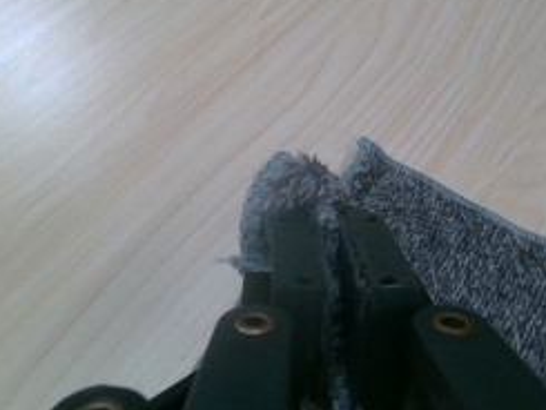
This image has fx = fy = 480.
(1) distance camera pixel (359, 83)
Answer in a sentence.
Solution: Its depth is about 268 mm.
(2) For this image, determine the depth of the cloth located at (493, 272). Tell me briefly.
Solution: Approximately 201 mm.
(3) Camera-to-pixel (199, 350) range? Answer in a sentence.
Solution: I'd say 189 mm.
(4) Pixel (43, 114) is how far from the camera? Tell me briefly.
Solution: 248 mm, roughly.
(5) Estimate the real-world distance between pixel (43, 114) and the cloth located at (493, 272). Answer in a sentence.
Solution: I get 228 mm.
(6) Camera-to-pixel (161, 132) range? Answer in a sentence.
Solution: It's about 245 mm away.
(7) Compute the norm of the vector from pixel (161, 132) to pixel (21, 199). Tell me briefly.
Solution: Around 72 mm.
